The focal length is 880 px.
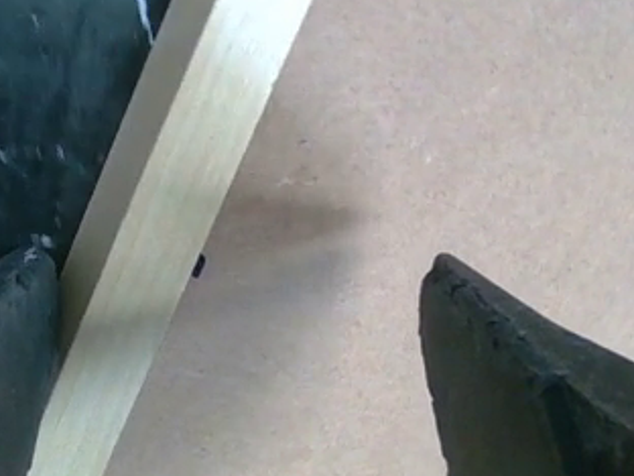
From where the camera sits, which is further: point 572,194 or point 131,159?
point 572,194

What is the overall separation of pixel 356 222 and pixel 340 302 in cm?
1.7

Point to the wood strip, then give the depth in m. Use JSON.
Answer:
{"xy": [216, 92], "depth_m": 0.137}

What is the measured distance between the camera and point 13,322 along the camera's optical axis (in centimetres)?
12.1

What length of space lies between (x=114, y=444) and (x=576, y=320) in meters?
0.112

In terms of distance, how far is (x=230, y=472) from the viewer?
0.182m

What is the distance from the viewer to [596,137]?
0.616 ft

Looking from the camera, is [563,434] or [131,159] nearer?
[563,434]

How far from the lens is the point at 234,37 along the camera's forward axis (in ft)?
0.441

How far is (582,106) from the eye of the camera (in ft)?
0.595

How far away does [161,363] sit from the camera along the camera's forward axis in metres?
0.160

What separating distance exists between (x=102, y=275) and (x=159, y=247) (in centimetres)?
1.0

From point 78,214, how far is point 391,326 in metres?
0.070

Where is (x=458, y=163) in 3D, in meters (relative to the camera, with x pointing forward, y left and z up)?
(0.173, -0.027, 0.015)

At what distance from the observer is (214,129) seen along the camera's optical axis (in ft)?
0.460

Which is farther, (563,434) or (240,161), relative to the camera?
(240,161)

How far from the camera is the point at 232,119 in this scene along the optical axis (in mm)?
141

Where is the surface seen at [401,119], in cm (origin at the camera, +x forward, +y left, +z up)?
(16.1, -1.5, 2.2)
